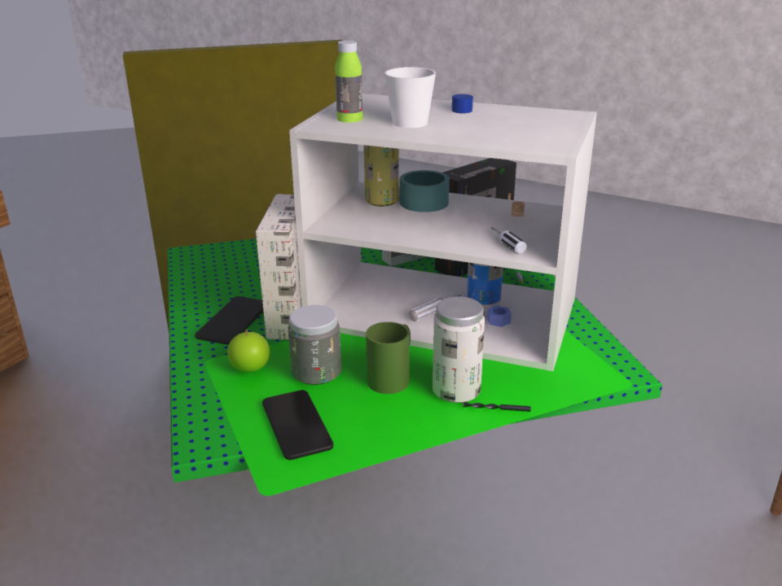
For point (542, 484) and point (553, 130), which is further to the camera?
point (542, 484)

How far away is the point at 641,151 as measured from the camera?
398.3 centimetres

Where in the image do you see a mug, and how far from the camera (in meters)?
(388, 357), 1.199 meters

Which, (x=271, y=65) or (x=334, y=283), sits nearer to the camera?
(x=334, y=283)

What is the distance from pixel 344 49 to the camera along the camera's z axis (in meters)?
1.237

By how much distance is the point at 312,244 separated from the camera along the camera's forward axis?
54.09 inches

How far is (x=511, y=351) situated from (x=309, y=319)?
0.352m

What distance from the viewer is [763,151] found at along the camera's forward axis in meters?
3.694

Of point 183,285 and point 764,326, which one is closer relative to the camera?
point 183,285

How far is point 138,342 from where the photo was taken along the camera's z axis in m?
2.862

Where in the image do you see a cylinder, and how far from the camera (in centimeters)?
[517,208], 137.6 centimeters

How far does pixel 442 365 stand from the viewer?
1.181 m

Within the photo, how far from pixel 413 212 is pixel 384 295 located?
0.186 meters

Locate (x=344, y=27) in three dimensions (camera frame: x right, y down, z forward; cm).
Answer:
(-27.5, -156.2, 454.6)

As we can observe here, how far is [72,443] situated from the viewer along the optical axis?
92.54 inches

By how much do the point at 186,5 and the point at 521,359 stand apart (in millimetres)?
4533

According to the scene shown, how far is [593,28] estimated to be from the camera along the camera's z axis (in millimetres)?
3849

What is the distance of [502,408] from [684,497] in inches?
47.09

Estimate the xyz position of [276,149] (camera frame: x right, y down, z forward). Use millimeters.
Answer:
(-371, -467, 2512)
